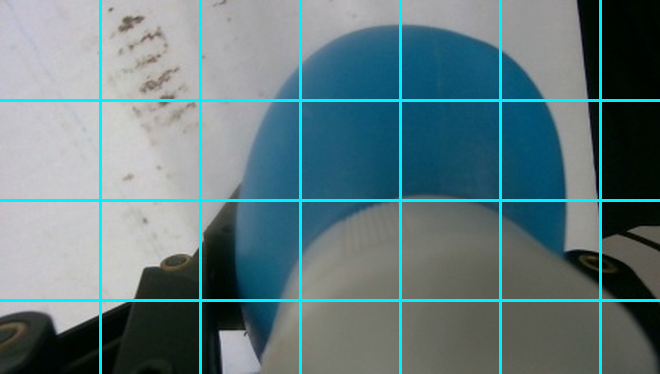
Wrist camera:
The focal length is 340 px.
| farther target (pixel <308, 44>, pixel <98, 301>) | pixel <98, 301> |
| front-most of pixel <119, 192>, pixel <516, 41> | pixel <516, 41> |
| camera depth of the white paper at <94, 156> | 220 mm |
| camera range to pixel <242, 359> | 271 mm |
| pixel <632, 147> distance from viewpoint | 314 mm |
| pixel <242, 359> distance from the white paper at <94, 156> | 186 mm |
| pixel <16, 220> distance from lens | 238 mm |
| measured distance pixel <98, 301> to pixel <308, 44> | 247 mm |
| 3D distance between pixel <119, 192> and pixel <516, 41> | 264 mm |
